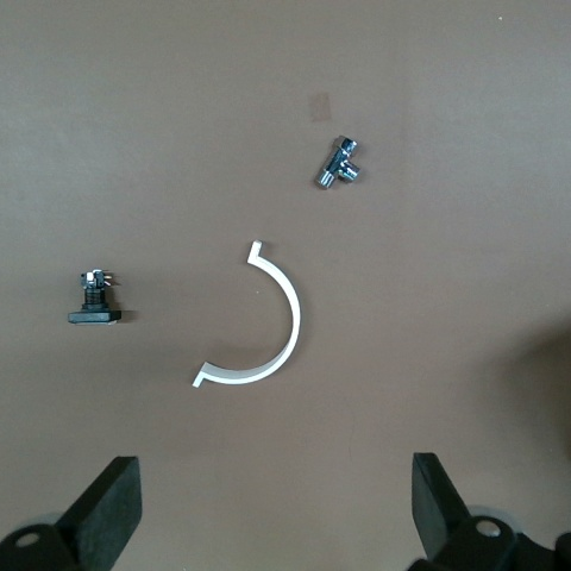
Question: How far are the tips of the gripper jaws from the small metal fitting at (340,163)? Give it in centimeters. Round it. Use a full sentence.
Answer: The small metal fitting at (340,163) is located 41cm from the end effector's fingertips.

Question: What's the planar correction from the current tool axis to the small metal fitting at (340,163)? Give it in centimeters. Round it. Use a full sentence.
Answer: To line the gripper up with the small metal fitting at (340,163) in its own frame, it should move 5cm right and 17cm up.

